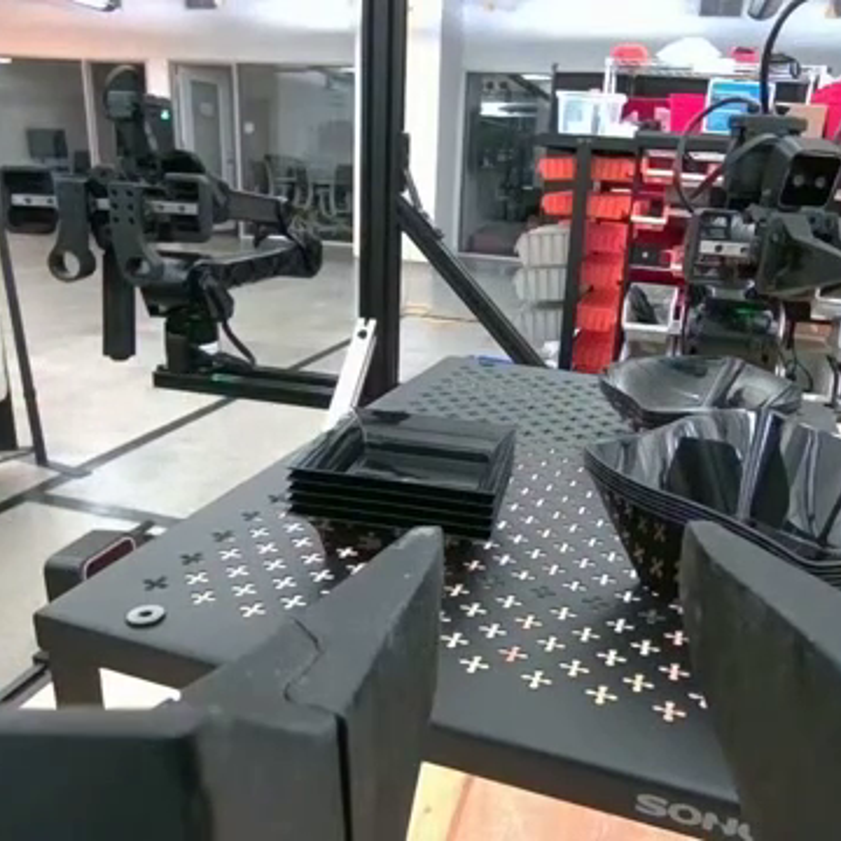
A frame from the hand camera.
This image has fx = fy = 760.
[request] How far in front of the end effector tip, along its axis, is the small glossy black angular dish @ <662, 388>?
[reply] 32.4 centimeters
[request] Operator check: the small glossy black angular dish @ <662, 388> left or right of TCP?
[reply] Right
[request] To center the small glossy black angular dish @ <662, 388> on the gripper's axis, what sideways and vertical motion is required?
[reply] Right: 9.2 centimeters; down: 8.0 centimeters
